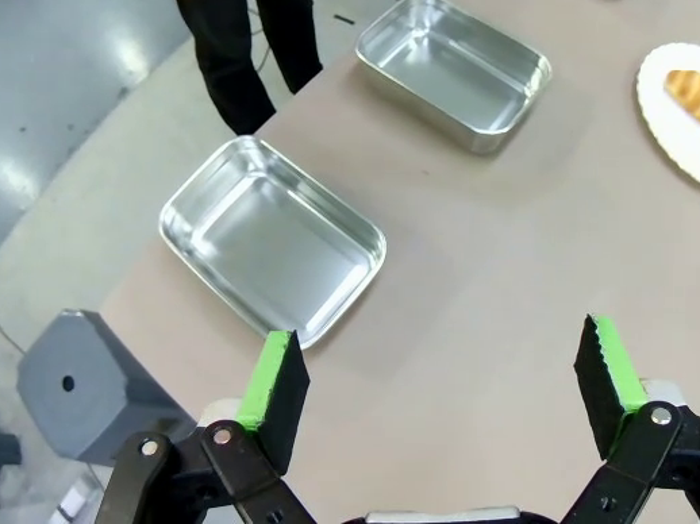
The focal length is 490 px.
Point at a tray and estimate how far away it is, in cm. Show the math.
Pixel: (283, 250)
Edges: (194, 173), (348, 306)
Size in pixels = sqrt((348 - 194)^2 + (306 - 173)^2) = 203 px
Real size: about 18.4 cm
Depth = focal length * real size / size in pixels = 490 * 18.4 / 203 = 44.4 cm
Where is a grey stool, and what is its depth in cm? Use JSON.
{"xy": [87, 392], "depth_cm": 78.2}
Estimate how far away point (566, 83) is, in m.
0.54
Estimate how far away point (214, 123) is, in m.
1.57
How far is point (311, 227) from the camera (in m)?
0.45
